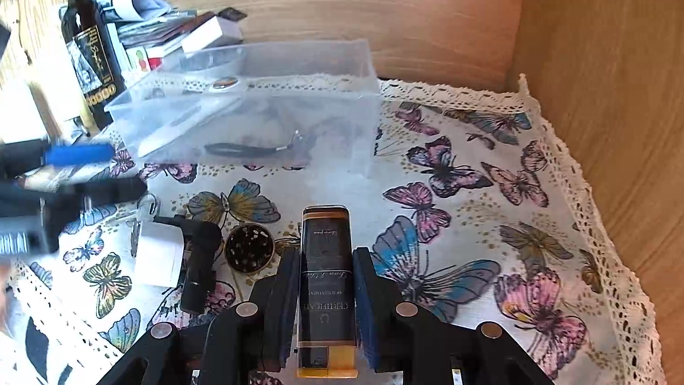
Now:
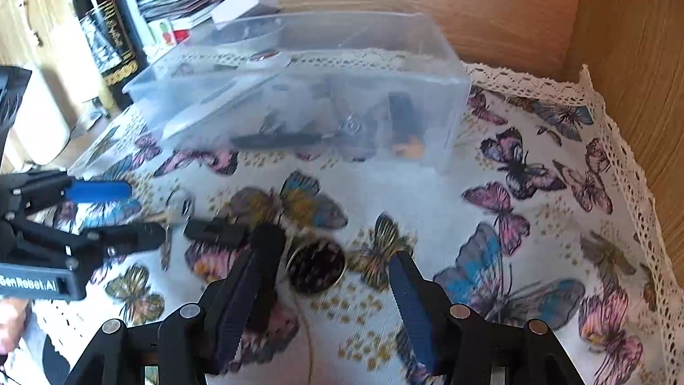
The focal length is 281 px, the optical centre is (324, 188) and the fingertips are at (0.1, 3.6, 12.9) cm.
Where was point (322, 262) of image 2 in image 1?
[256, 248]
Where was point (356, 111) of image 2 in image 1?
[301, 128]
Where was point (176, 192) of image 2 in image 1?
[145, 197]
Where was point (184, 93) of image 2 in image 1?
[156, 114]
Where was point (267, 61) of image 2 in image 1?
[227, 88]
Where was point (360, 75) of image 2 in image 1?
[305, 98]
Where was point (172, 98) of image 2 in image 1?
[145, 119]
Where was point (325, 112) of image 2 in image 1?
[275, 130]
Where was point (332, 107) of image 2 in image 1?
[281, 125]
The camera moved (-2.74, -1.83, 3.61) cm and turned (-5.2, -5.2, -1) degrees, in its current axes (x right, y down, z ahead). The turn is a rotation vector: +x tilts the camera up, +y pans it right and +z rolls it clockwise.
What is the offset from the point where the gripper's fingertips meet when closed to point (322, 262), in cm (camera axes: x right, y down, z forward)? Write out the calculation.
Match in image 1: (256, 248)
Lens distortion: small
With the camera's turn undone = (256, 248) rotated by (5.2, 5.2, 1) degrees = (283, 220)
Shift in y = 220 − 262 = -42 px
Pixels from centre = 220 − 188 = 32 px
Depth = (focal length × move down − pixels from centre × move ahead) ÷ shift = (281 × (-1.83) − 32 × 3.61) ÷ (-42) = (-514.23 − 115.52) ÷ (-42) = -629.75 ÷ (-42) = 15.0 cm
Right of the camera = (x − centre x) × depth ÷ focal length = (322 − 324) × 15.0 ÷ 281 = -0.1 cm
Down from the camera = (y − centre y) × depth ÷ focal length = (262 − 188) × 15.0 ÷ 281 = 4.0 cm
Offset = (right, down, depth) − fingertips = (-0.1, 4.0, 15.0) − (0.1, 3.6, 12.9) = (-0.2, 0.4, 2.1) cm
Between the fingers? no
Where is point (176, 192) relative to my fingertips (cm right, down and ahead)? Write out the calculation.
Match in image 1: (145, 197)
Lens distortion: large, but it has little effect on this depth
With the camera's turn undone = (145, 197) rotated by (5.2, 5.2, 1) degrees = (179, 169)
Shift in y = 169 − 192 = -23 px
Pixels from centre = 169 − 188 = -19 px
Depth = (focal length × move down − pixels from centre × move ahead) ÷ shift = (281 × (-1.83) − (-19) × 3.61) ÷ (-23) = (-514.23 − (-68.59)) ÷ (-23) = -445.64 ÷ (-23) = 19.4 cm
Right of the camera ≈ -11.4 cm
Down from the camera ≈ 0.3 cm
Offset = (right, down, depth) − fingertips = (-11.4, 0.3, 19.4) − (0.1, 3.6, 12.9) = (-11.5, -3.3, 6.5) cm
Between the fingers? no
